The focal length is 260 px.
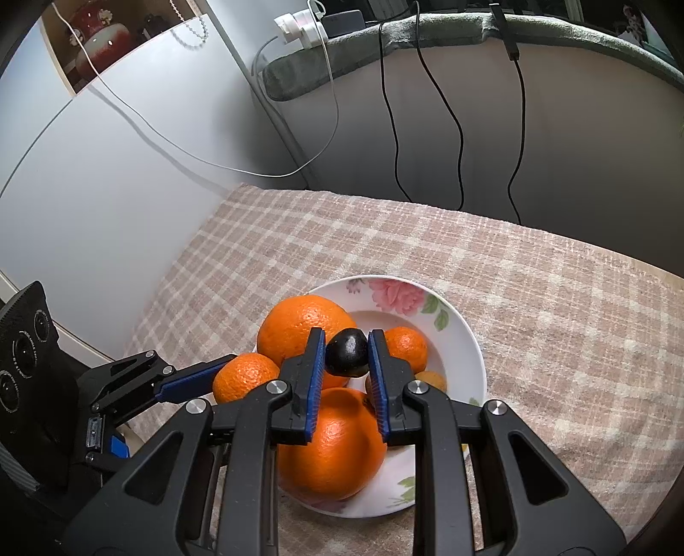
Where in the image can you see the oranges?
[306,327]

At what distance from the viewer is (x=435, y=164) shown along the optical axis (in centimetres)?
36.7

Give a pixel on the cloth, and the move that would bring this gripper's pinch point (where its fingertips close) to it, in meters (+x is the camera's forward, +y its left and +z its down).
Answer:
(535, 300), offset (0.042, -0.154, -0.012)

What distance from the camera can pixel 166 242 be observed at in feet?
1.372

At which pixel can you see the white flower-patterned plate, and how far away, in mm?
(464, 342), 151 mm

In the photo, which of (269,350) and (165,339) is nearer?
(269,350)

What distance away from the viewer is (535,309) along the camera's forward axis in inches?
6.59

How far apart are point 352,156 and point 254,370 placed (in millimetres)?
445

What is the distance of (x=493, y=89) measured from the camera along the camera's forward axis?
8.49 inches

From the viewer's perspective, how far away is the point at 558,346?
143 mm

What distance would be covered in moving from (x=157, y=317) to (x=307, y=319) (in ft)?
1.121

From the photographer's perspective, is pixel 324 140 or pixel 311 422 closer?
pixel 311 422

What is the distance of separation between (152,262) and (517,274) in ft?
1.828

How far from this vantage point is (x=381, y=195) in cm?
51.0

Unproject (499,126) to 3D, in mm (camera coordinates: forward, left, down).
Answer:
(249, -194, -179)

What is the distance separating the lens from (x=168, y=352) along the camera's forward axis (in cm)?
29.1

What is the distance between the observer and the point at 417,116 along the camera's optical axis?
1.034ft

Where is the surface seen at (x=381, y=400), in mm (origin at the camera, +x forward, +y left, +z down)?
(76, -12, 41)

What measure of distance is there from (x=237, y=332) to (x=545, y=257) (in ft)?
1.054

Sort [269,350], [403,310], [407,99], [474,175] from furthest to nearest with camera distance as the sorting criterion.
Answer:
[474,175], [407,99], [403,310], [269,350]

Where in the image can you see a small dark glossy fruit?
(347,353)
